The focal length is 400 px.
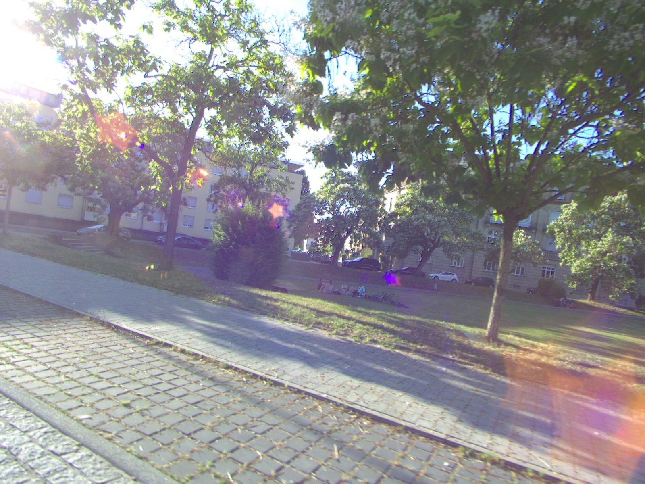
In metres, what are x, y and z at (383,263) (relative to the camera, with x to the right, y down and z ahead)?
(9.47, 3.24, 61.49)

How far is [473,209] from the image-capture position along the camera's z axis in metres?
7.16

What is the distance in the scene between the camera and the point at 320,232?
43.3 metres

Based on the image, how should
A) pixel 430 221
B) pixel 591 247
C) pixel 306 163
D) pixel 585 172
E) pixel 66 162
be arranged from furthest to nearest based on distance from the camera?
pixel 591 247 → pixel 430 221 → pixel 66 162 → pixel 306 163 → pixel 585 172

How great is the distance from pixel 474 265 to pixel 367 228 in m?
31.8

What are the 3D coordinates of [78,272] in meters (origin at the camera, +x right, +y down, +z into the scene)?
(-6.48, 0.79, 10.41)

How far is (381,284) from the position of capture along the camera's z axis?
1562 inches

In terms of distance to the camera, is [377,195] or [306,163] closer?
[306,163]

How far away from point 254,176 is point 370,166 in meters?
30.8

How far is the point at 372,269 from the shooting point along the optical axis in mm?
49558

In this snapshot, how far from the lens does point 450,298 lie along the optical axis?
33317 millimetres

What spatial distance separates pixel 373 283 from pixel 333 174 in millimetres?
33815

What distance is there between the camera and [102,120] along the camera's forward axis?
10.5 meters

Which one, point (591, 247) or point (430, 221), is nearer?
point (430, 221)

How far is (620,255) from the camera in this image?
40243 millimetres

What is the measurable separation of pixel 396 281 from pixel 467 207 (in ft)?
116

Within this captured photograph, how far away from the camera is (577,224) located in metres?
46.2

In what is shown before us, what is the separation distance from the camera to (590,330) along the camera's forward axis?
22.6 metres

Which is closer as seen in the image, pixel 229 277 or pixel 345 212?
pixel 229 277

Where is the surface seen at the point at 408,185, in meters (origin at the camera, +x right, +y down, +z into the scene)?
(1.67, -1.05, 7.75)

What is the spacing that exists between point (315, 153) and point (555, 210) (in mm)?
67462

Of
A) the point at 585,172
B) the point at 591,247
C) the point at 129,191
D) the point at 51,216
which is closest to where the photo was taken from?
the point at 585,172

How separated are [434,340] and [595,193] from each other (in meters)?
3.37
